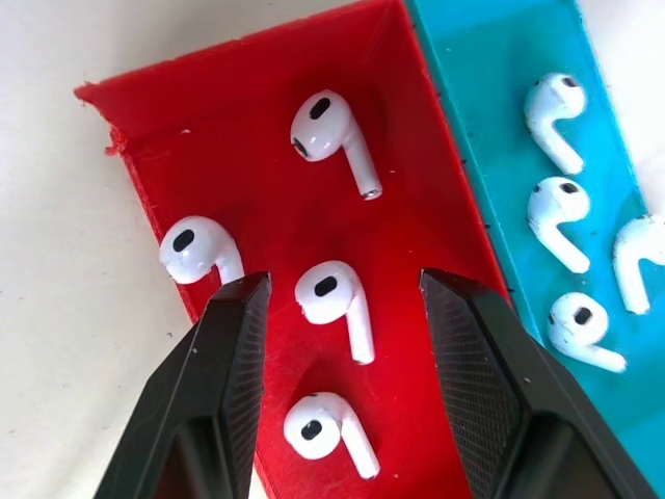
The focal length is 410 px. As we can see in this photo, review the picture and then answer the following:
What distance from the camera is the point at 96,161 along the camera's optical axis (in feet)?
0.374

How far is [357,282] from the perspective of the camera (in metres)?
0.117

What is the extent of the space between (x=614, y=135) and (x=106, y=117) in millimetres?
152

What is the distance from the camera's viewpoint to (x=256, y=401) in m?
0.077

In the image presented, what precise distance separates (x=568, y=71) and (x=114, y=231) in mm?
148

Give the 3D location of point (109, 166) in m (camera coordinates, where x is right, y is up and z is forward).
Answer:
(-0.061, 0.023, 0.114)

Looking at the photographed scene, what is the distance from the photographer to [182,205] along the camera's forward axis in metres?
0.116

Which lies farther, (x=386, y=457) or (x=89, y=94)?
(x=386, y=457)

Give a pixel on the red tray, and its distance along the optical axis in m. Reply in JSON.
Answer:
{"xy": [415, 209], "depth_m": 0.124}

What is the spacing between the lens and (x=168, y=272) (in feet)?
0.387

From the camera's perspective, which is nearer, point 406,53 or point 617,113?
point 406,53

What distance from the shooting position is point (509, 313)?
2.79 inches

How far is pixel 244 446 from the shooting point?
0.222 ft

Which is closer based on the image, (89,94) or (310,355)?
(89,94)

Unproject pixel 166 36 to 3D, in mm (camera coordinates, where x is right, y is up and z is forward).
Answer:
(-45, 60, 115)

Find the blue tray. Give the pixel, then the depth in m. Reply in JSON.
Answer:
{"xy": [498, 94], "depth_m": 0.127}

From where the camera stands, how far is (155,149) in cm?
11.4

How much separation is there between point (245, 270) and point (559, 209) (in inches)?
3.68

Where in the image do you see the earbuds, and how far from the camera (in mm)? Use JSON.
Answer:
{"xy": [329, 295], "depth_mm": 111}
